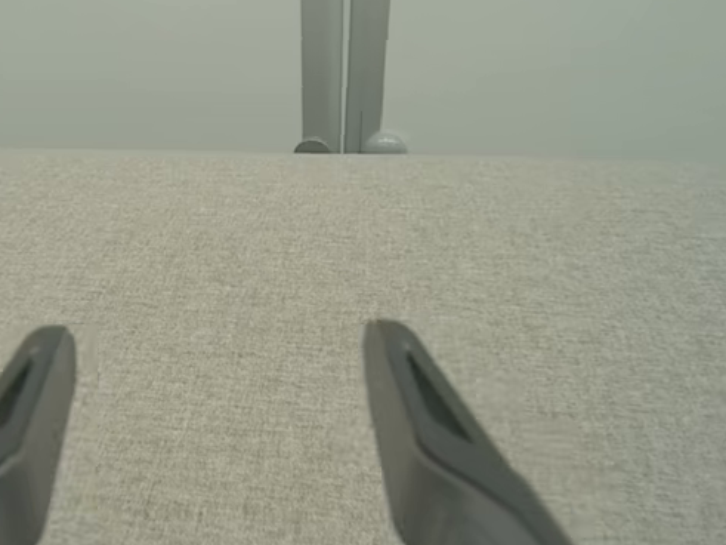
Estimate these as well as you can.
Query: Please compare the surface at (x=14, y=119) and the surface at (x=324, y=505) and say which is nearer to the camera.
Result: surface at (x=324, y=505)
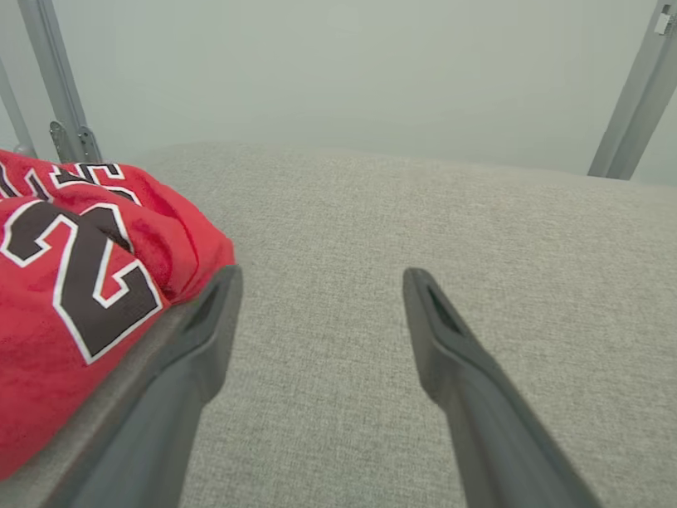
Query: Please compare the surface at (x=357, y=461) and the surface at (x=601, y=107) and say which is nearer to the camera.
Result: surface at (x=357, y=461)
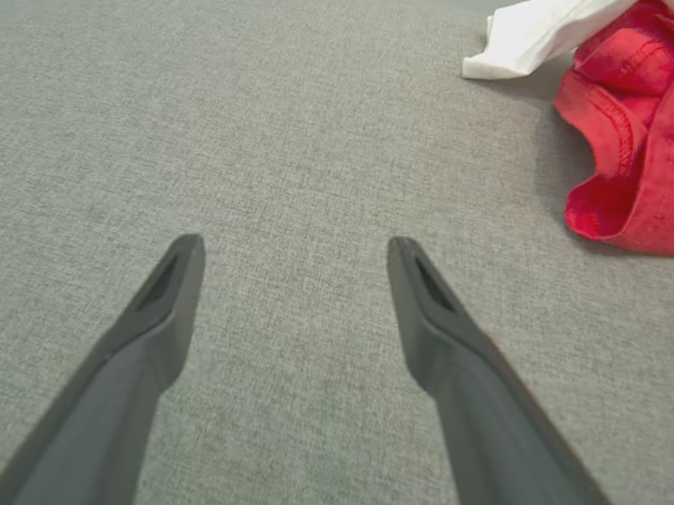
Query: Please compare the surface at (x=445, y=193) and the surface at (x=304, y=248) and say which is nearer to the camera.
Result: surface at (x=304, y=248)
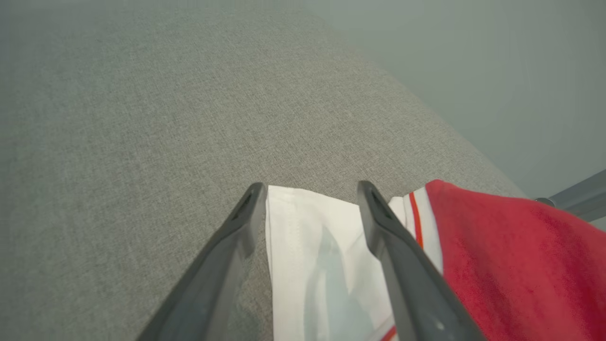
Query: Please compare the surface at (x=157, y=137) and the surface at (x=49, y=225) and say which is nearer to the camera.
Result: surface at (x=49, y=225)
